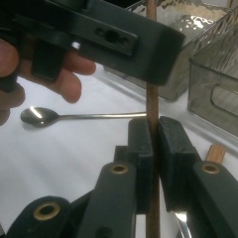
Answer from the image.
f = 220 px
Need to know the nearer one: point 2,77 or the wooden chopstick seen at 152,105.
The nearer one is the wooden chopstick seen at 152,105.
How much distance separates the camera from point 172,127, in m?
Approximately 0.087m.
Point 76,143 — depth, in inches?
Looks like 10.8in.
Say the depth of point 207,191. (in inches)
About 2.2in from the camera.
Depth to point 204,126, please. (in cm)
The depth is 26.1cm.
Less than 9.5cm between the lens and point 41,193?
nope
